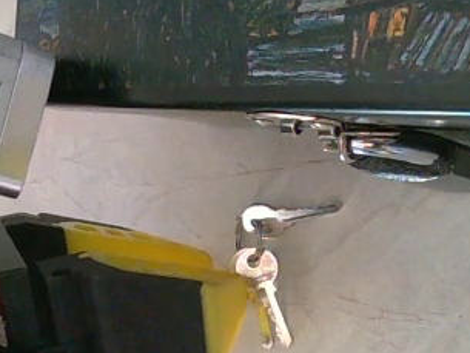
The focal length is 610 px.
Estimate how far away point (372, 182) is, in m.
0.20
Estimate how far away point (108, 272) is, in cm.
17.5
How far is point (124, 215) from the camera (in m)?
0.31
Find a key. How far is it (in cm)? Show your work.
Pixel: (261, 272)
Edge pixels: (252, 248), (271, 347)
Size in pixels = sqrt((271 - 252)^2 + (347 - 248)^2) = 101 px
Real size: about 3.9 cm
Depth = focal length * real size / size in pixels = 610 * 3.9 / 101 = 23.6 cm
